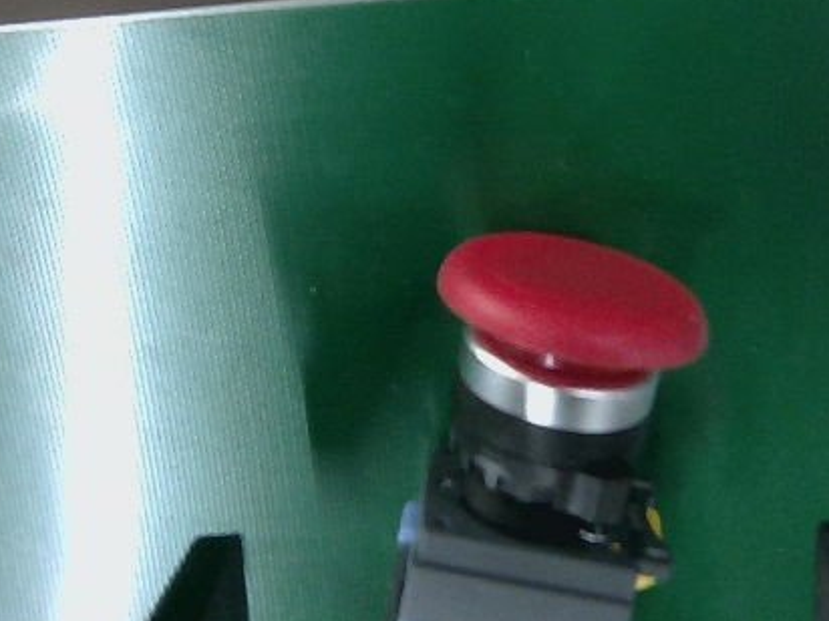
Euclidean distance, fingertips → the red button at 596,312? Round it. ~5 cm
